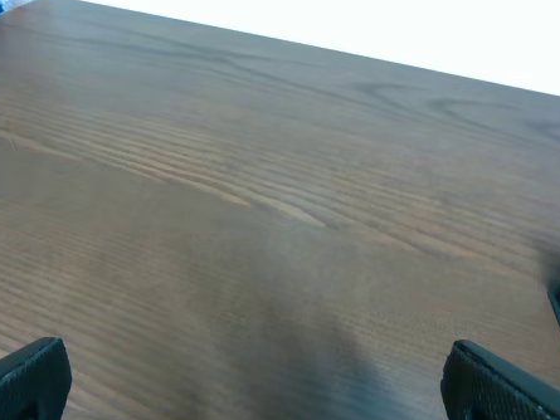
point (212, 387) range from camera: 22.1 cm
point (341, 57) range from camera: 56.5 cm
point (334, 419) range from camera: 21.8 cm
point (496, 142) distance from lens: 44.5 cm
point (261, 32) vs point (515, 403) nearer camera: point (515, 403)
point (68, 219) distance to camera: 29.6 cm
